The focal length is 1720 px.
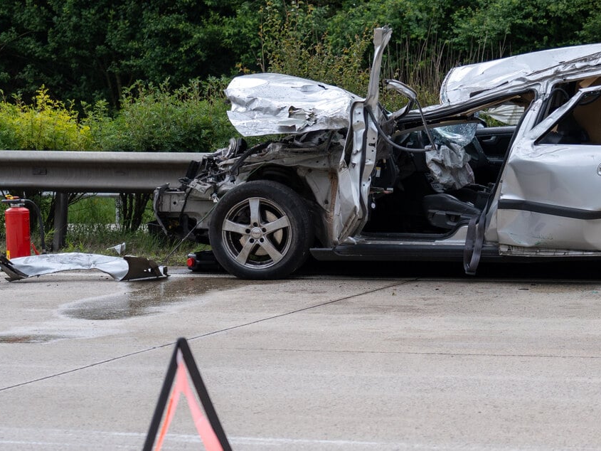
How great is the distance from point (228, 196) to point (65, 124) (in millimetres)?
6134

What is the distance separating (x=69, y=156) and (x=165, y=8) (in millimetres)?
32883

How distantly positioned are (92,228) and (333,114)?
598cm

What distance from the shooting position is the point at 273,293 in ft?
45.9

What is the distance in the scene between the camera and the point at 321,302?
13203 millimetres

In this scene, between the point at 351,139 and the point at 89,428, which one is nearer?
the point at 89,428

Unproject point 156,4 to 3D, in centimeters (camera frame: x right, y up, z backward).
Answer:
(-417, 642, -5002)

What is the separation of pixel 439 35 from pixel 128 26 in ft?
39.6

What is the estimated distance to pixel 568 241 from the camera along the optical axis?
13.0m

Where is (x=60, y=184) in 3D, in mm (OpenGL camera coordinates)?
(-2564, 438, -18423)

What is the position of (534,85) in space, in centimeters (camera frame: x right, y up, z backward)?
(189, 113, -1392)

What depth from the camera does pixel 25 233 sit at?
17.0m

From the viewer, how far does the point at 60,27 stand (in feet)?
172

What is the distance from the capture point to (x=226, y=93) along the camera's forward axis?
51.0ft

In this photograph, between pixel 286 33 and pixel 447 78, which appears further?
pixel 286 33

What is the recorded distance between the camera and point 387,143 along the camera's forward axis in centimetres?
1418

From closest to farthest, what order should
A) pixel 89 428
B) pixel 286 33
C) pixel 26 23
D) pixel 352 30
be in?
1. pixel 89 428
2. pixel 286 33
3. pixel 352 30
4. pixel 26 23

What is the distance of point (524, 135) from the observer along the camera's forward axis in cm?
1353

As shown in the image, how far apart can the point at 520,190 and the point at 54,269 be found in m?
4.77

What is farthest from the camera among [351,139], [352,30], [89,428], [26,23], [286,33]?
[26,23]

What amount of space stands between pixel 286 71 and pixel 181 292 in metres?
8.47

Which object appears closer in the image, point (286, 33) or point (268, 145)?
point (268, 145)

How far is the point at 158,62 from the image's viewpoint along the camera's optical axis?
49.6 metres
